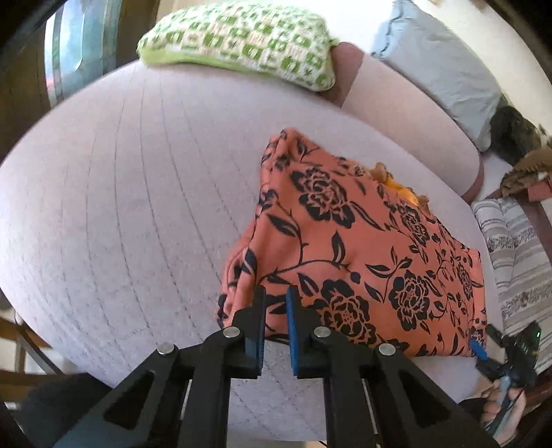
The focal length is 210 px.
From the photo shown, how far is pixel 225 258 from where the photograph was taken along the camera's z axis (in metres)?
0.17

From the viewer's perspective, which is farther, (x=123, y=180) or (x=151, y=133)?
(x=151, y=133)

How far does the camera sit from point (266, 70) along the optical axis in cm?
39.4

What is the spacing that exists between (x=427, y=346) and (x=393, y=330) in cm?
7.2

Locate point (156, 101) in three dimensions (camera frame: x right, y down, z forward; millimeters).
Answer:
(-197, -225, 260)

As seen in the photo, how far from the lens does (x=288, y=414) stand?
12.4cm

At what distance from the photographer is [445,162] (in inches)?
21.69

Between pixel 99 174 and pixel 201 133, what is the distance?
14.2 centimetres

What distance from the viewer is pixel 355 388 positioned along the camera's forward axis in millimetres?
47

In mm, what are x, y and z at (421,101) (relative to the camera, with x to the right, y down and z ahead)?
(497, -457, 478)

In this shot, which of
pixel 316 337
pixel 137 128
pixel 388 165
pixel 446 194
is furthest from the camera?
pixel 446 194

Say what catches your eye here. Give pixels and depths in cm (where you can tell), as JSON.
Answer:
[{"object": "pale quilted bed", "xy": [138, 214], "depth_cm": 16.0}, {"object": "pink bolster", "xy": [407, 114], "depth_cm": 50.4}, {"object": "grey pillow", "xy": [438, 65]}]

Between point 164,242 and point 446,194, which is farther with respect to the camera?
point 446,194

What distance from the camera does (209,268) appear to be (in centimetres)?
16.1

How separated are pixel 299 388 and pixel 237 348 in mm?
111

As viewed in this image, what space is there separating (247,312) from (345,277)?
0.362ft

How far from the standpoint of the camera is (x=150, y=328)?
4.75 inches

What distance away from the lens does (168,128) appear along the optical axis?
232 millimetres
